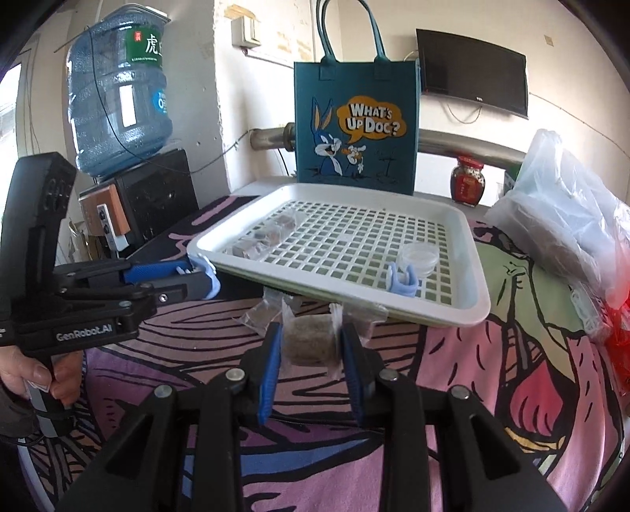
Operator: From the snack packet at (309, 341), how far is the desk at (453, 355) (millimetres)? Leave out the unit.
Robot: 128
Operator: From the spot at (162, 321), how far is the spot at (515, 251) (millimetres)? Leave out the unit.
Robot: 476
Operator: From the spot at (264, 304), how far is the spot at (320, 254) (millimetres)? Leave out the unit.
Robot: 95
